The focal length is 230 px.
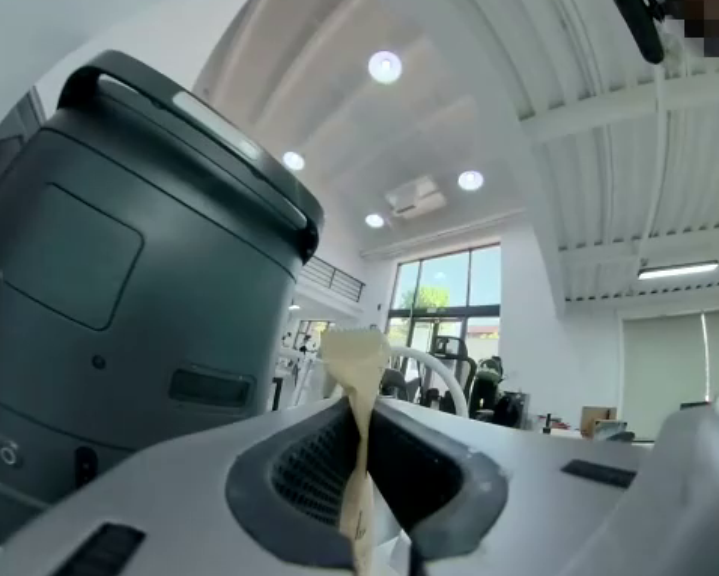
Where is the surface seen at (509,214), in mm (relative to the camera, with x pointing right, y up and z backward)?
(3294, 1622, -4350)

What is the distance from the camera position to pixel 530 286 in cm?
396.9

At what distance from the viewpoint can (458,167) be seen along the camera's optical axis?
4159mm

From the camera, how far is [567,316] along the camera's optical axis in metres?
3.314

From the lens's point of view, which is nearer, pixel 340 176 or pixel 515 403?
pixel 515 403

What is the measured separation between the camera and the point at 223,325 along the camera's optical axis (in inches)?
10.98

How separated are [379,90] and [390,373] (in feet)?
14.805

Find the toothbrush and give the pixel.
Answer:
(351, 357)

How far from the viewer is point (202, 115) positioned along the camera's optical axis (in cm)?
19.1

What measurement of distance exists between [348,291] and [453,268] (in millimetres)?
3048

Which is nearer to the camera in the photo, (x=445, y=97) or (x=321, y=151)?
(x=445, y=97)

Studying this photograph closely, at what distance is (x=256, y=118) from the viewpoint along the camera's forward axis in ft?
13.918

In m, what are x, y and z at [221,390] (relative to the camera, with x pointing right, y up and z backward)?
(-0.189, -0.142, -0.269)

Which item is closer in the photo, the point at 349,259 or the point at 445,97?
the point at 445,97

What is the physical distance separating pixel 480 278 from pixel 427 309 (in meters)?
1.494

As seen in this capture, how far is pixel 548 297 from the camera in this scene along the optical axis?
3.662 metres

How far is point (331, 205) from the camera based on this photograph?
20.399ft

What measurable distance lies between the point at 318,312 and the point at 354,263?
1.854m
